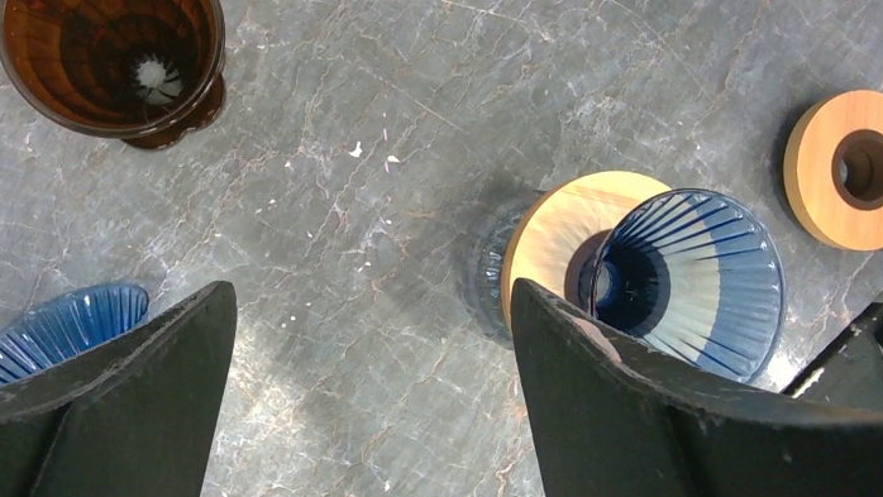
the wooden disc seen at (x=848, y=137) side relative to gripper (left/right):
Right.
forward reach from fingertips to the wooden disc seen at (x=848, y=137):
22.3 cm.
